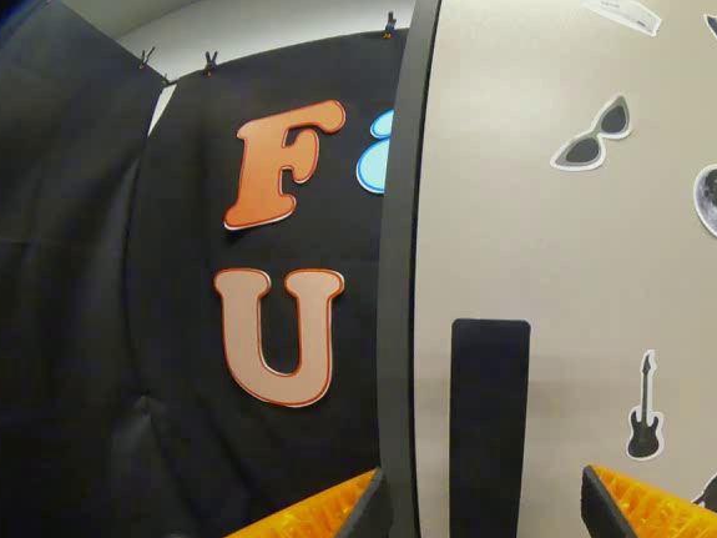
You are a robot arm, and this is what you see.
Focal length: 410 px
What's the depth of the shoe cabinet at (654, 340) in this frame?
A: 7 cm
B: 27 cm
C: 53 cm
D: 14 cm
D
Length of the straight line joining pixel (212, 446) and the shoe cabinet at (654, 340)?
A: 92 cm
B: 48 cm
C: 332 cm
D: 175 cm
A
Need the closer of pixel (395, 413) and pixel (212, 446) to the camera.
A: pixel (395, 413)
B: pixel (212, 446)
A
